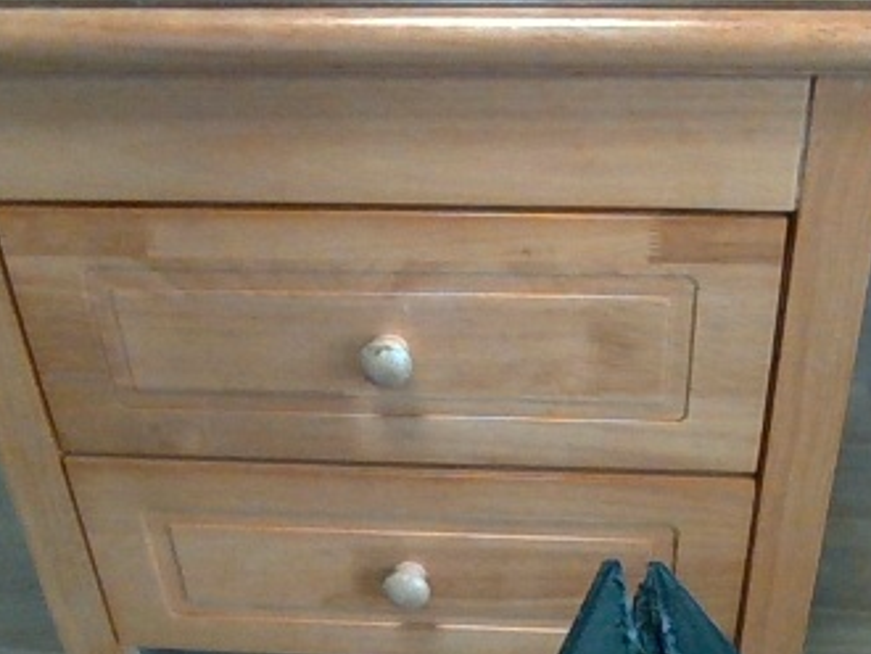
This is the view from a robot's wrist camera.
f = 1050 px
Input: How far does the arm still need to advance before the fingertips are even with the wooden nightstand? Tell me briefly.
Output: 14.4 in from the fingertips.
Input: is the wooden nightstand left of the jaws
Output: yes
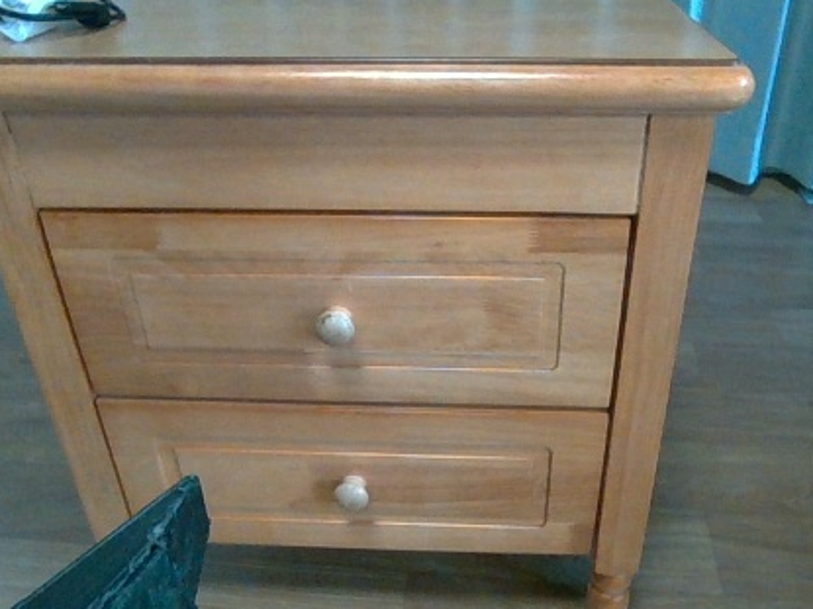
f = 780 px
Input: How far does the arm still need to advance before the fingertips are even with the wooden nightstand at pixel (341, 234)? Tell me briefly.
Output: 14.5 in from the fingertips.
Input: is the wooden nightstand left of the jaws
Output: yes
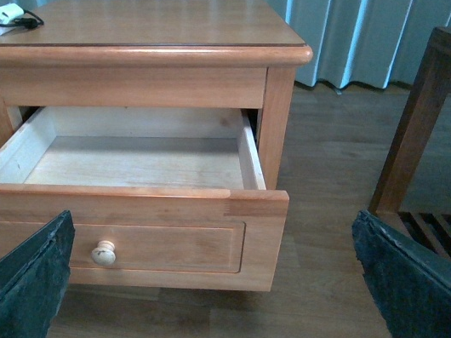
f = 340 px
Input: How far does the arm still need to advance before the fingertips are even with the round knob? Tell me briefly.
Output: 6.4 in from the fingertips.
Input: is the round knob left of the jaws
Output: yes
